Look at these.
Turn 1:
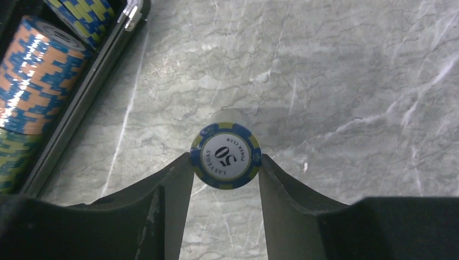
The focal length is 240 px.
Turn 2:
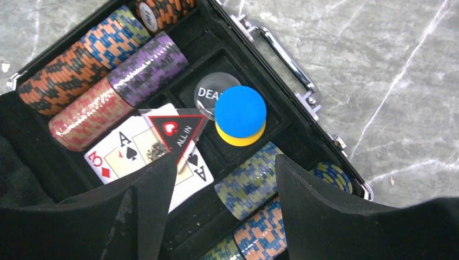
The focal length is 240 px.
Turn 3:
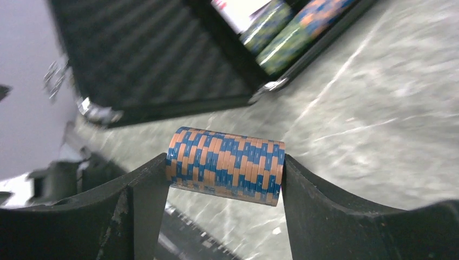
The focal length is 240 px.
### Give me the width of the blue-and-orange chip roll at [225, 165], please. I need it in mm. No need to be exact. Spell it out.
Thirty-seven millimetres.

